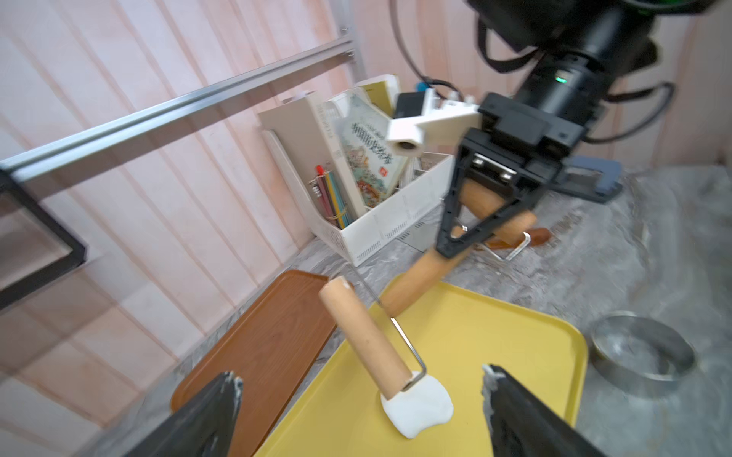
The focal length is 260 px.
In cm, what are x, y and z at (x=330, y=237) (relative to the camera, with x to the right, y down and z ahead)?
(-6.5, 0.7, 57.7)

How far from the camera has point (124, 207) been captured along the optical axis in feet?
1.48

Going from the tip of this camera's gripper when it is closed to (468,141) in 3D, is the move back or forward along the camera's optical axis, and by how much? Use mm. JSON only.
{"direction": "forward", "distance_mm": 89}

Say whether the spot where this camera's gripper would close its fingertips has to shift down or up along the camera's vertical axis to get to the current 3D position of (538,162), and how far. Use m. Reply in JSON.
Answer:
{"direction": "up", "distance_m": 0.094}

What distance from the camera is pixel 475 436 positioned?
0.854 ft

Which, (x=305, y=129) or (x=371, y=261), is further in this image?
(x=371, y=261)

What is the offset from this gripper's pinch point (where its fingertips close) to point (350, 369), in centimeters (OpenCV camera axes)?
(-1.3, 13.0, 26.7)

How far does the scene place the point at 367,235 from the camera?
1.742 feet

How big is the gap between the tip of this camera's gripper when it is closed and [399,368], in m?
0.12

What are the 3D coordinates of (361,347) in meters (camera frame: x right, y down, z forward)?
(0.001, 0.086, 0.207)

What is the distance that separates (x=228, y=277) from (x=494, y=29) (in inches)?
23.99

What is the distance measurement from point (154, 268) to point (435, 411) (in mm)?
532

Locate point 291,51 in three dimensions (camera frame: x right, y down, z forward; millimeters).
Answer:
(-167, -417, 627)

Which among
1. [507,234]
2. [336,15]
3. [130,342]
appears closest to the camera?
[507,234]

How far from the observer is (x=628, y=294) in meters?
0.32

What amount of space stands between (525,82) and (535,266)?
29.6cm

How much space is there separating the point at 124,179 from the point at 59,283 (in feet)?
0.59

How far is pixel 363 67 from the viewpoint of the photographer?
75.3 centimetres

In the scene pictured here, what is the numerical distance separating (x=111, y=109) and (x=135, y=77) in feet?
0.22

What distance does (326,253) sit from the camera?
61.1 centimetres

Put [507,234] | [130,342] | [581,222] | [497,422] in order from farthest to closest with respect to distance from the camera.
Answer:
1. [130,342]
2. [581,222]
3. [507,234]
4. [497,422]

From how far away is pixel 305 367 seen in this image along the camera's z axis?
1.275 feet

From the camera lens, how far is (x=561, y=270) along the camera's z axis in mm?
373

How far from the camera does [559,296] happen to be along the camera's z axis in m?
0.34

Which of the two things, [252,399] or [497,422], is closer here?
[497,422]

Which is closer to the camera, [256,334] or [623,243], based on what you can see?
[623,243]

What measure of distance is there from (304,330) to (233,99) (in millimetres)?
480
